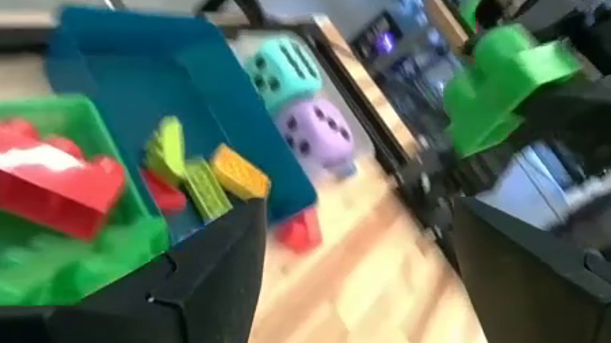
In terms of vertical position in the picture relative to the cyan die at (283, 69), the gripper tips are further down.
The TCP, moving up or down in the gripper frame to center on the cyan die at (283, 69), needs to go 5 cm down.
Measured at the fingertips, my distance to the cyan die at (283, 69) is 45 cm.
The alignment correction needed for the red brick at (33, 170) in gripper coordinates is 20 cm left and 6 cm down.
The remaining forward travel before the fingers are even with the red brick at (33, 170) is 16 cm.
